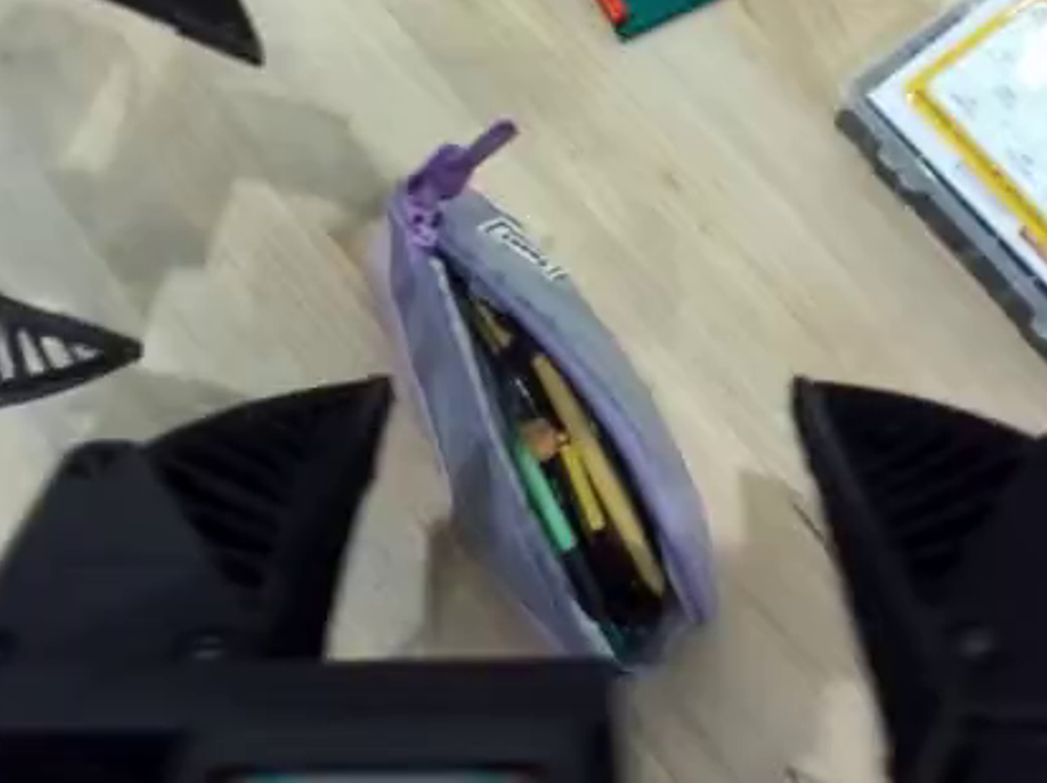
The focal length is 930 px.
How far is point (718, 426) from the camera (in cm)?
42.4
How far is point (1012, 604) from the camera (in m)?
0.116
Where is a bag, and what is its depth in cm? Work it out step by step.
Location: (579, 515)
Edge pixels: (409, 182), (653, 658)
Apparent span = sqrt((653 - 409)**2 + (658 - 182)**2) = 535 px
Real span ~ 20.5 cm
Depth = focal length * real span / apparent span = 930 * 20.5 / 535 = 35.6 cm
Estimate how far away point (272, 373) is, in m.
0.428
